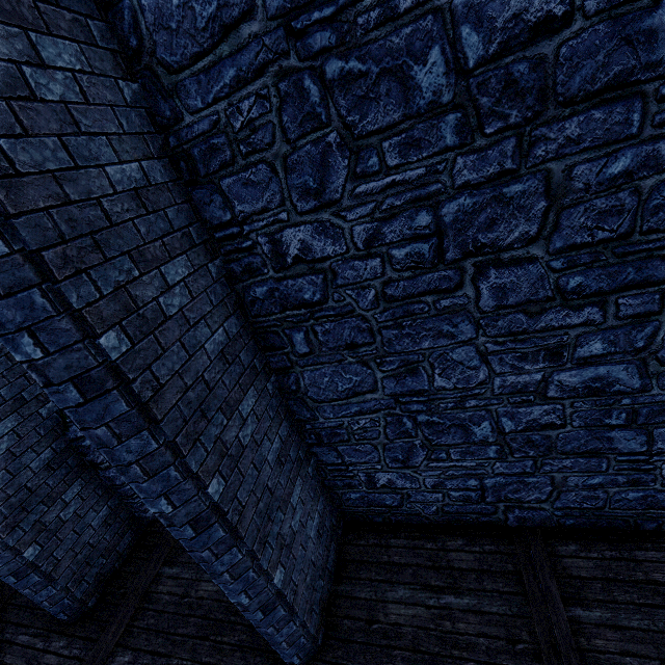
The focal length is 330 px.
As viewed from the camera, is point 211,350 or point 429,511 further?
point 429,511

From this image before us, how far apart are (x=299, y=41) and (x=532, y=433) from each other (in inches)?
169

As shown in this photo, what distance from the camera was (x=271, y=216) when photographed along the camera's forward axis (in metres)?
3.08

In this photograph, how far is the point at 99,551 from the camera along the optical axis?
5.71 m

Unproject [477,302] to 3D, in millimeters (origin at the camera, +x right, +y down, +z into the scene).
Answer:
(1350, -276, 3098)

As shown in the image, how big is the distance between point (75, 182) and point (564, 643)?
240 inches

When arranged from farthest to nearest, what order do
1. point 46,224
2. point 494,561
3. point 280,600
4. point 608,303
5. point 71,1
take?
1. point 494,561
2. point 280,600
3. point 608,303
4. point 71,1
5. point 46,224

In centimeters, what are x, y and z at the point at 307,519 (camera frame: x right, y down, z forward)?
(-33, 242, 432)

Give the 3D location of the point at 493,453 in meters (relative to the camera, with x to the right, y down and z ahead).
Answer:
(1.94, 1.47, 4.03)

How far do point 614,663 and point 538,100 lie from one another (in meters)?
5.23

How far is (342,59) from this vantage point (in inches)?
93.7

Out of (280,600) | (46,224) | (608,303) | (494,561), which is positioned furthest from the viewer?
(494,561)

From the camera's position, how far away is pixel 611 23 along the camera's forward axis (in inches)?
79.4

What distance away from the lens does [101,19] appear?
2.47 m

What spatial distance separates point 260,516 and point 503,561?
333 cm

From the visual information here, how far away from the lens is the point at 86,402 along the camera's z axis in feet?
6.98

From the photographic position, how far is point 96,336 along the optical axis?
208cm

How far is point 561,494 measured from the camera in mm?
4141

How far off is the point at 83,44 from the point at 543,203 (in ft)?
11.5

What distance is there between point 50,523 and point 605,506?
25.6ft

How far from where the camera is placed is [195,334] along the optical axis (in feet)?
9.55

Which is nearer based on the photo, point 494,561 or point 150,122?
point 150,122

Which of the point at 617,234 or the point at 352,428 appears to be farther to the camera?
the point at 352,428
